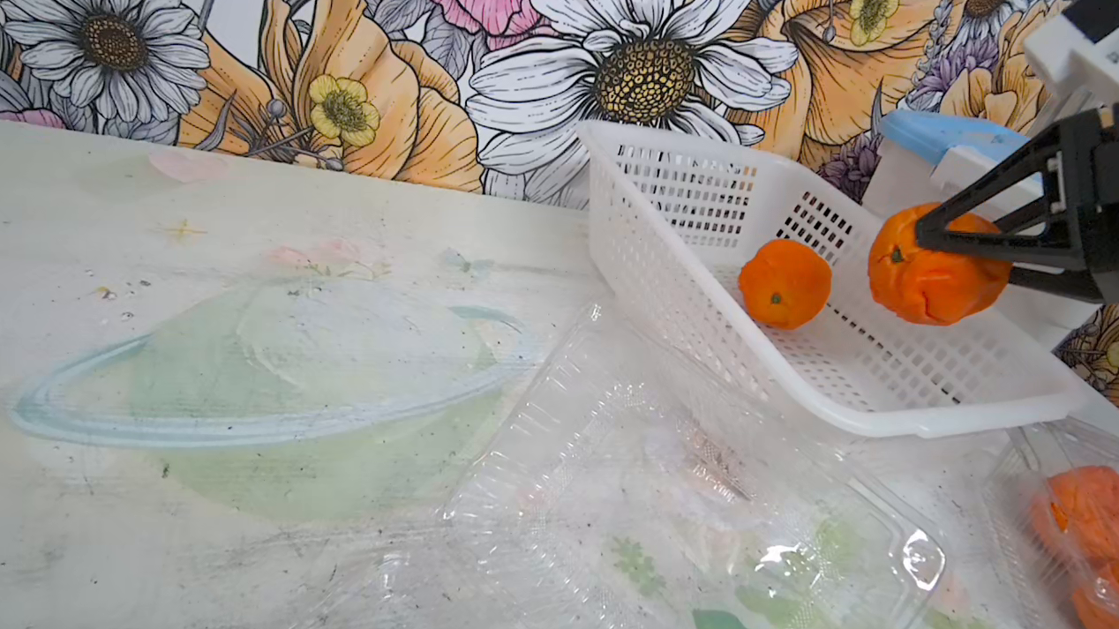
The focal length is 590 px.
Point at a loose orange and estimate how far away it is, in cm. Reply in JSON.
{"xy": [785, 284], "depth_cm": 50.2}
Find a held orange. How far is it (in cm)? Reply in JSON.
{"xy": [933, 280], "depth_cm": 34.0}
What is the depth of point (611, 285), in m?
0.496
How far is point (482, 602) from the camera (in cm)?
26.1
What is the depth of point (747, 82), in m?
0.619
